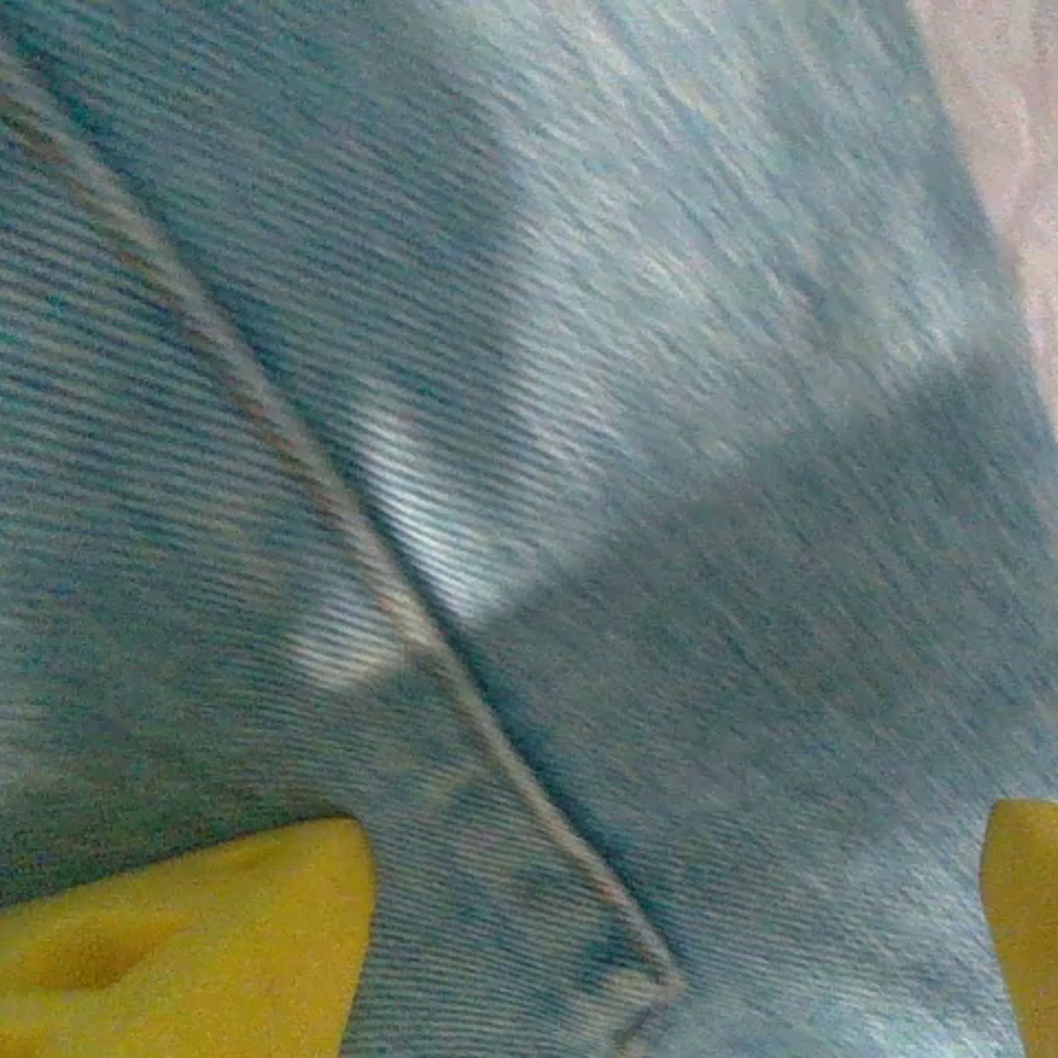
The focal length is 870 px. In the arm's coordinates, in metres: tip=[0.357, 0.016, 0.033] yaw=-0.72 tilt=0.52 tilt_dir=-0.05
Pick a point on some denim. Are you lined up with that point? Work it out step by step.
Denim: at (497, 441)
Where the gripper would land: (617, 802)
Error right in the image ≈ -0.014 m
Error up in the image ≈ 0.045 m
Image right, in the arm's axes = (cos(yaw), sin(yaw)) = (cos(-0.72), sin(-0.72)) = (0.752, -0.659)
Image up, in the arm's axes = (-sin(yaw), cos(yaw)) = (0.659, 0.752)
Move = error right × image right + error up × image up = -0.014 × (0.752, -0.659) + 0.045 × (0.659, 0.752) = (0.019, 0.043) m
New position = tip + move = (0.357, 0.016) + (0.019, 0.043) = (0.376, 0.059) m
Length of the move = √(0.019² + 0.043²) = 0.047 m
Lined up (within 0.02 m)? 0.047 ≥ 0.02, so no
